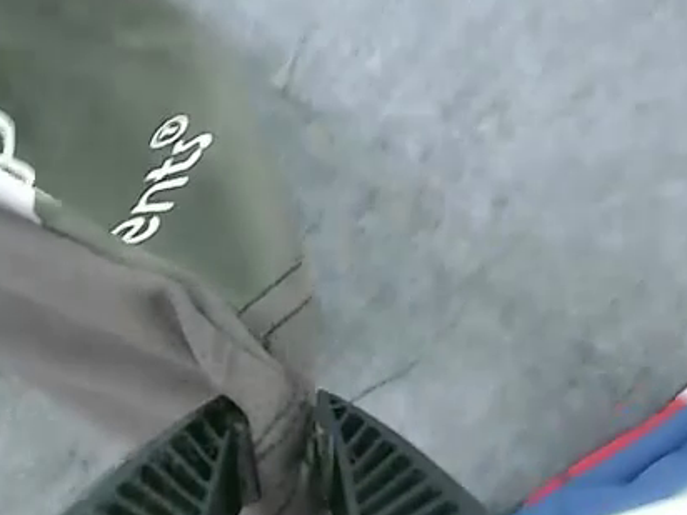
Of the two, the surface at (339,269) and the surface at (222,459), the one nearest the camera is the surface at (222,459).
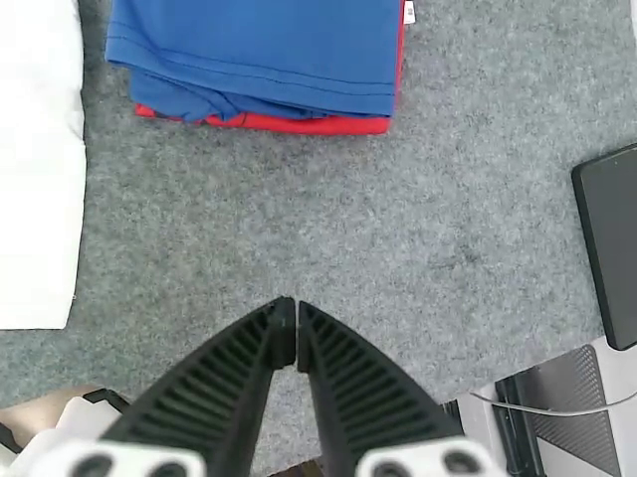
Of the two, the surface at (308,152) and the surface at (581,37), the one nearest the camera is the surface at (308,152).
